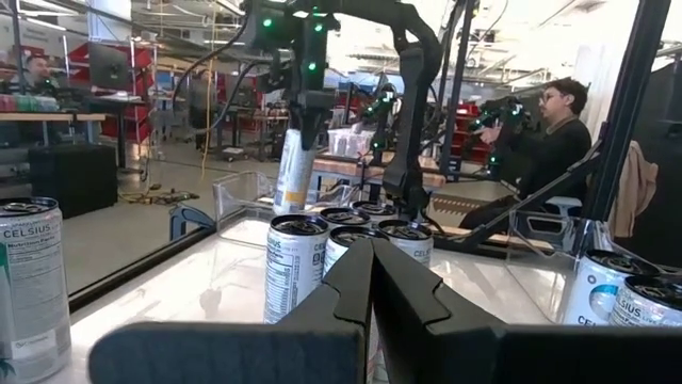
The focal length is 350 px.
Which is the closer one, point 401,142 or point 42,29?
point 401,142

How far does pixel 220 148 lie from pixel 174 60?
129.4 cm

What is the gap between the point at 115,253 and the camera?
258.9cm

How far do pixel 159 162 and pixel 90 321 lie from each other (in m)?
4.91

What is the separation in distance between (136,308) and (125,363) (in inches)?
18.72

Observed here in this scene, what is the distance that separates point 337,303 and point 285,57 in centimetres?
54.8

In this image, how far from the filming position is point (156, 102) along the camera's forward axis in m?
4.42

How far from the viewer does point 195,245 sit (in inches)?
24.65

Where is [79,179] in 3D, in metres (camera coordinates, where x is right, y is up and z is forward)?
(-2.509, 0.143, 3.251)

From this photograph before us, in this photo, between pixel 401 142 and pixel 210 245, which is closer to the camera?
pixel 210 245

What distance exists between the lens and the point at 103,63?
3.89m

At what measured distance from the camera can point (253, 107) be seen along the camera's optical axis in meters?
4.84

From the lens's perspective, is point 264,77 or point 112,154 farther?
point 112,154

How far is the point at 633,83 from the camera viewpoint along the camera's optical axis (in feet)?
1.95

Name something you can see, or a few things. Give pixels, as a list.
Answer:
- seated person (544, 139)

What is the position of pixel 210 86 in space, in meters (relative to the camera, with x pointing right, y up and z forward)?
(-1.800, 1.461, 4.667)

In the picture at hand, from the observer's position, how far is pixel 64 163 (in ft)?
10.23

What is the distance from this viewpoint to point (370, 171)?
188.3cm
